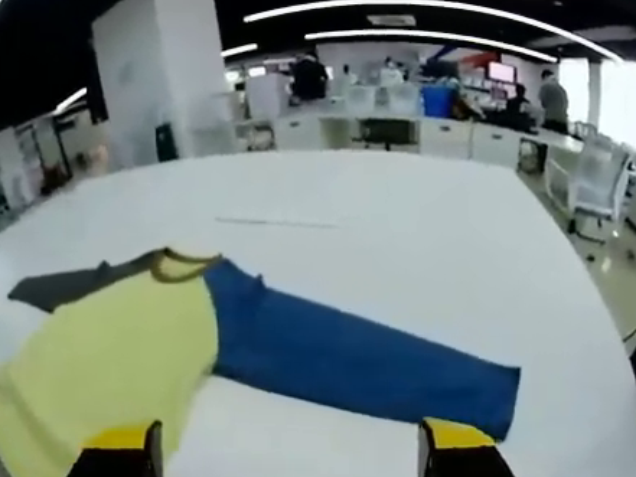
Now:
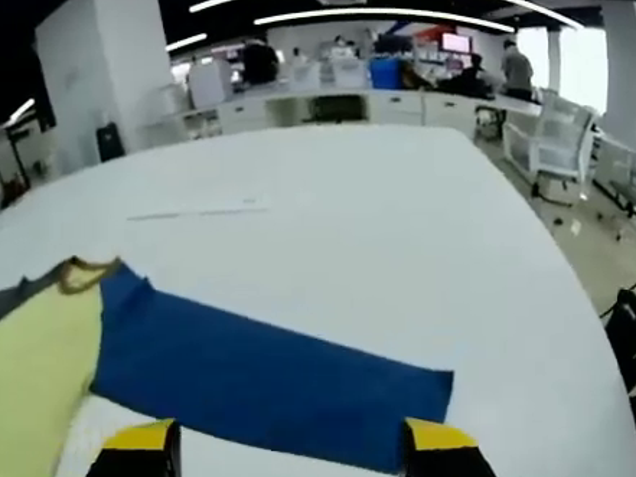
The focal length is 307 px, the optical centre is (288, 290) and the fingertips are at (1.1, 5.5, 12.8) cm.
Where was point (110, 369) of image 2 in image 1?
[236, 355]
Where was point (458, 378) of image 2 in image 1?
[522, 374]
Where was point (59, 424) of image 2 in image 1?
[177, 402]
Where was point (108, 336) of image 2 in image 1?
[226, 325]
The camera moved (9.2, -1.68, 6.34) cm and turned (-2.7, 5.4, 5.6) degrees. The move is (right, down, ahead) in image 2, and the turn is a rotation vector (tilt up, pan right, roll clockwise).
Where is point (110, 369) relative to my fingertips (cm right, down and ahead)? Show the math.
Match in image 1: (236, 355)
Lens distortion: too large to triangulate
Depth by eye ≈ 25.8 cm
Right of the camera ≈ -17.5 cm
Down from the camera ≈ 7.8 cm
Offset = (right, down, depth) − fingertips = (-17.5, 7.8, 25.8) − (1.1, 5.5, 12.8) = (-18.6, 2.3, 13.0) cm
Would closing now pinch that exact spot? no
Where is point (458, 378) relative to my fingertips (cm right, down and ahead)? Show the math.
Match in image 1: (522, 374)
Lens distortion: too large to triangulate
Depth by eye ≈ 20.8 cm
Right of the camera ≈ 13.4 cm
Down from the camera ≈ 6.9 cm
Offset = (right, down, depth) − fingertips = (13.4, 6.9, 20.8) − (1.1, 5.5, 12.8) = (12.3, 1.4, 8.0) cm
Would closing now pinch that exact spot? no
